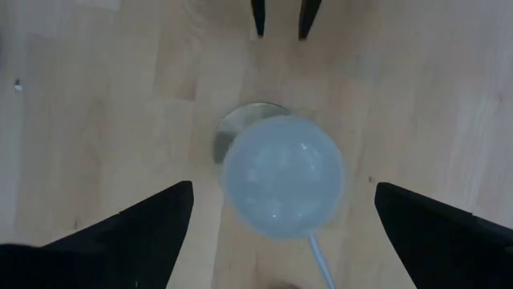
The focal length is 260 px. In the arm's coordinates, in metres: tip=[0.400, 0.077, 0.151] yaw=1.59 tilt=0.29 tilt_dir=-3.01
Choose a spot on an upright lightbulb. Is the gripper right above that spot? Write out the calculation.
Upright lightbulb: pixel (282, 177)
Going straight down, the gripper lands at: (281, 183)
Offset right in the image ~ 0.000 m
Offset up in the image ~ 0.003 m
Image right, in the arm's axes = (cos(yaw), sin(yaw)) = (cos(1.59), sin(1.59)) = (-0.019, 1.000)
Image up, in the arm's axes = (-sin(yaw), cos(yaw)) = (-1.000, -0.019)
Move = offset right * image right + offset up * image up = 0.000 * (-0.019, 1.000) + 0.003 * (-1.000, -0.019) = (-0.003, 0.000) m
New position = tip + move = (0.400, 0.077) + (-0.003, 0.000) = (0.397, 0.077) m
Distance to move = sqrt((-0.003)**2 + 0.000**2) = 0.003 m
Lined up (within 0.02 m)? 0.003 < 0.02, so yes
